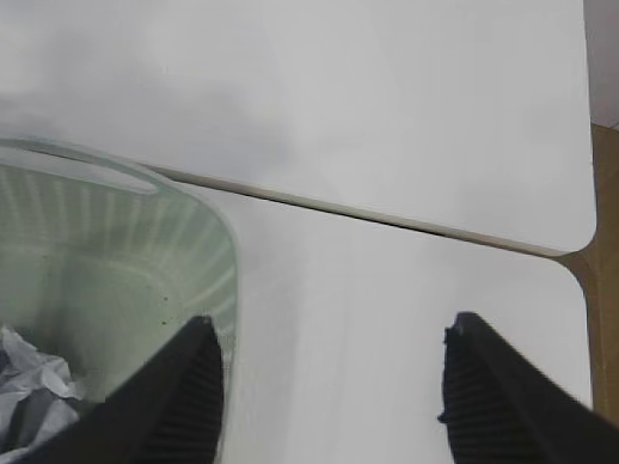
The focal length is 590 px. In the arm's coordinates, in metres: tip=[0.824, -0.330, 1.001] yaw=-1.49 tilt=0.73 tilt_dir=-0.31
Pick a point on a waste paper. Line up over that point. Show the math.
Waste paper: pixel (0, 392)
Where the gripper would land: (198, 344)
Error right in the image ≈ -0.084 m
Error up in the image ≈ -0.018 m
Image right, in the arm's axes = (cos(yaw), sin(yaw)) = (cos(-1.49), sin(-1.49)) = (0.081, -0.997)
Image up, in the arm's axes = (-sin(yaw), cos(yaw)) = (0.997, 0.081)
Move = error right * image right + error up * image up = -0.084 * (0.081, -0.997) + (-0.018) * (0.997, 0.081) = (-0.025, 0.082) m
New position = tip + move = (0.824, -0.330) + (-0.025, 0.082) = (0.799, -0.248) m
Distance to move = sqrt((-0.025)^2 + 0.082^2) = 0.086 m
Lined up before moving (within 0.02 m)? 0.086 >= 0.02, so no
